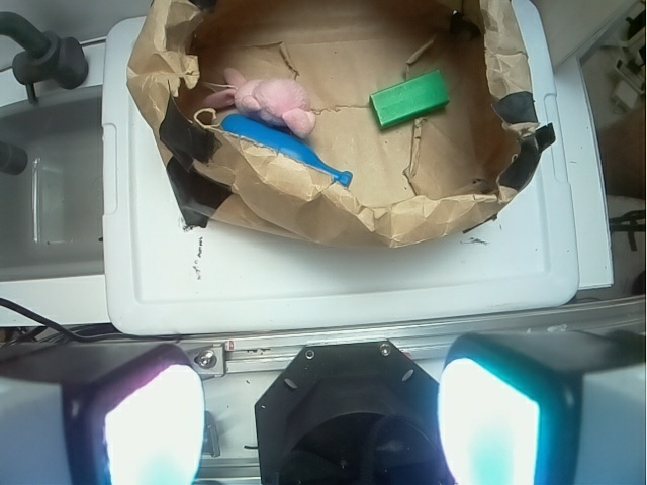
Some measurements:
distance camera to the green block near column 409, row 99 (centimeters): 28.0
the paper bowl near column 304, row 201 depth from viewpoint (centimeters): 18.0
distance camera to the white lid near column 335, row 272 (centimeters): 28.2
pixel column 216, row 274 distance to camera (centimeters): 28.7
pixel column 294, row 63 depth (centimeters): 29.6
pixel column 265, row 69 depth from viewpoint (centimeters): 29.7
